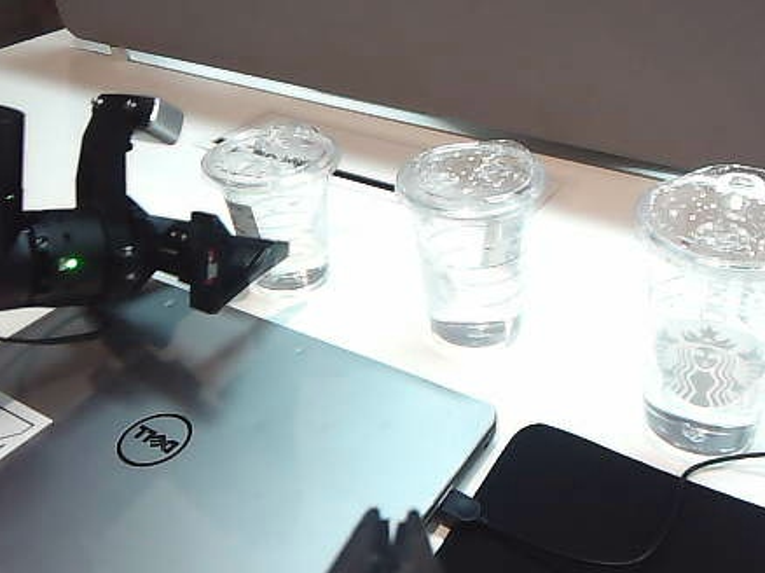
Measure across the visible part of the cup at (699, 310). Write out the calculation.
Real size ≈ 16.3 cm
Endpoints: (652, 429), (756, 168)
Apparent size = √((756 - 652)² + (429 - 168)²) = 281 px
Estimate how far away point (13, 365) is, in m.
0.511
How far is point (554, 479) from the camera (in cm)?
44.3
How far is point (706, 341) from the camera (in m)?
0.410
